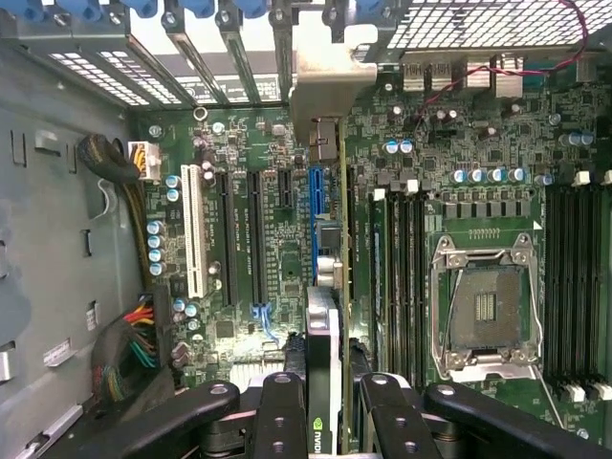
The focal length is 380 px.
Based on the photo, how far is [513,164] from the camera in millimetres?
257

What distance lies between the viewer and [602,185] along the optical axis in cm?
24.8

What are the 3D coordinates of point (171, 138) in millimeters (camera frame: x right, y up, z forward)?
(-89, 64, 249)

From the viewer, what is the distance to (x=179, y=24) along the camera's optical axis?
0.463 feet

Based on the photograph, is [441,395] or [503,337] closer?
[441,395]

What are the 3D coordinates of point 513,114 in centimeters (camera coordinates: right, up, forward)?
(13.8, 7.9, 24.7)

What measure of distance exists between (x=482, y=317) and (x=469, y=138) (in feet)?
0.41

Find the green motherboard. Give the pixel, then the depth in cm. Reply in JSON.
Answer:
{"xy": [239, 144], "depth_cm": 25.1}

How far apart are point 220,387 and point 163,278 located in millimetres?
172

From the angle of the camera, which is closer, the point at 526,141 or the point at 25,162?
the point at 25,162

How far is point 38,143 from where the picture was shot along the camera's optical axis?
6.34 inches

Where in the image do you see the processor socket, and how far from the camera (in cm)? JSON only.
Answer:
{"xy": [483, 306], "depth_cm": 26.4}

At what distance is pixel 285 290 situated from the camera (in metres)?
0.26

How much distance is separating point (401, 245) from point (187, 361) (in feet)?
0.55

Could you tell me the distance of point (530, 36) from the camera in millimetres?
202

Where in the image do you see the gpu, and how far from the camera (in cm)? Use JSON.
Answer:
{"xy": [323, 330], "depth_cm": 13.2}

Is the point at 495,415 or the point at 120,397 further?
the point at 120,397

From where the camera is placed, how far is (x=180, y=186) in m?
0.25

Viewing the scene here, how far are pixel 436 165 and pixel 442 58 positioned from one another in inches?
2.64

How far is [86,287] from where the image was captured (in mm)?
193
